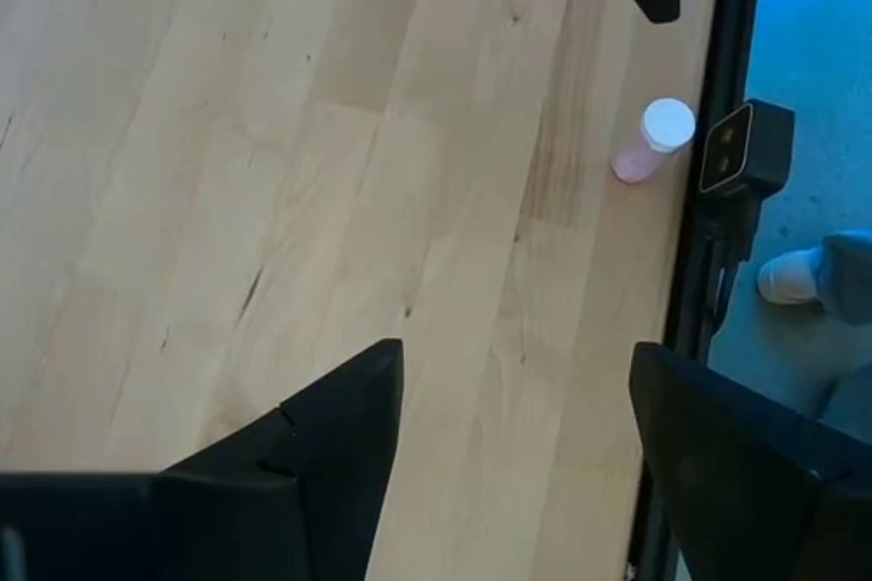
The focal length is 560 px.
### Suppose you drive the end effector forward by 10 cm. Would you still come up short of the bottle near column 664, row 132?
Yes.

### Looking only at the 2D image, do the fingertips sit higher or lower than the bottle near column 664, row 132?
Lower.

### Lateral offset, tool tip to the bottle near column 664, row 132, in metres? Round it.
Right 0.09 m.

